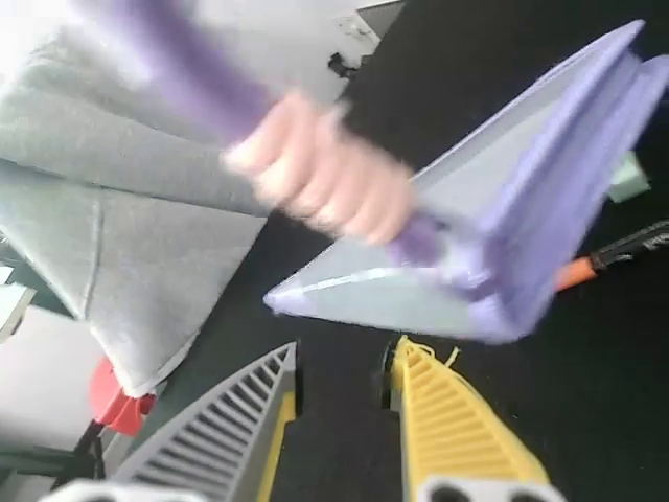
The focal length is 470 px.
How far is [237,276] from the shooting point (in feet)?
1.57

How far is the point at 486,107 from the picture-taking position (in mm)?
327

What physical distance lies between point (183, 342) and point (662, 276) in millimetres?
388

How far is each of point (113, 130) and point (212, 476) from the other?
0.38m

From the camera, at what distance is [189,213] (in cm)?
44.2

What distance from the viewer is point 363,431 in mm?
291

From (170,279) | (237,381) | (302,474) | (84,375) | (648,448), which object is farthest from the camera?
(84,375)

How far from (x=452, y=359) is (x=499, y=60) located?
0.21 m

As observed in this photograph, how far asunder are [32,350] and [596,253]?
2.46 meters

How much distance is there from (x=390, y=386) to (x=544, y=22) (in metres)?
0.30

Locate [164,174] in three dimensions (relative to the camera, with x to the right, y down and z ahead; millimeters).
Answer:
(-140, -64, 420)

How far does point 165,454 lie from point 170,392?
0.44 m

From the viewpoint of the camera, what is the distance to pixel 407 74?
0.41 meters

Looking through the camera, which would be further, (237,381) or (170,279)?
(170,279)

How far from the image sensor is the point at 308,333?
364 millimetres

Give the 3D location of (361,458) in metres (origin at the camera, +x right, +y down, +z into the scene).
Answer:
(0.022, 0.126, 0.284)

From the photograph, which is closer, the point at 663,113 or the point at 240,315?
the point at 663,113

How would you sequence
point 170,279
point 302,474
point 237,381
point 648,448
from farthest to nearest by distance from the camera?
point 170,279, point 302,474, point 648,448, point 237,381

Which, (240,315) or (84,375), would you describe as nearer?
(240,315)

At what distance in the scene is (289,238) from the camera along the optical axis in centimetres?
44.0

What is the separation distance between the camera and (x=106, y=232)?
407 mm

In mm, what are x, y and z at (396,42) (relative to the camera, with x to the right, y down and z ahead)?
(68, -190, 446)

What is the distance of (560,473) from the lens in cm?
20.5
